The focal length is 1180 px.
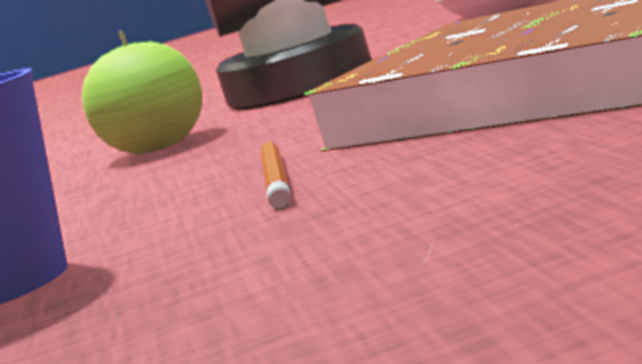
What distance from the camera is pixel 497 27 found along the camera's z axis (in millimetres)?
654

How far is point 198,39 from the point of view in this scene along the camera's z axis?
1.66 meters

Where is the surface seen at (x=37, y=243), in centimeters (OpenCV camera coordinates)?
(-12.0, 2.6, 51.7)

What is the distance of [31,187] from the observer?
1.684ft

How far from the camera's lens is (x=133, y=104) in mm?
751

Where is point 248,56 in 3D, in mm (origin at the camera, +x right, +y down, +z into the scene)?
(-52, -91, 863)

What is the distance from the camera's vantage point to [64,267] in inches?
21.11

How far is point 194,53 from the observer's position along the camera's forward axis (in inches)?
57.06

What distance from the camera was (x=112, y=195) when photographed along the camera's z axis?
0.68 meters

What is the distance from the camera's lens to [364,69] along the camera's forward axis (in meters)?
0.65

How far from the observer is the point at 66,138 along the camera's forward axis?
998mm
